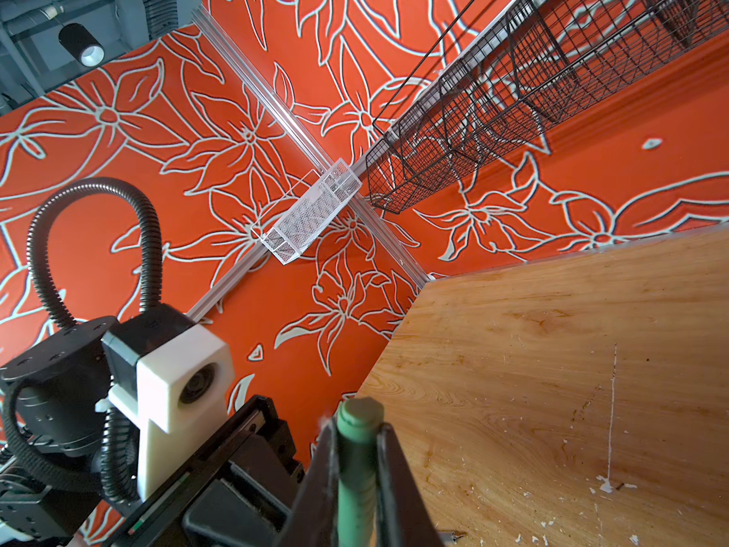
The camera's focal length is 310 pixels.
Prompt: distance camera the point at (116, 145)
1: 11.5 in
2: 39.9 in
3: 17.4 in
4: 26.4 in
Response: 4

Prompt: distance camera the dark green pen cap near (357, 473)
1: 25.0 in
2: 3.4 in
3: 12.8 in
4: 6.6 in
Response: 2

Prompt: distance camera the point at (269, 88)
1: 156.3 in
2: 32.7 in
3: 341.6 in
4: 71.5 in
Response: 2

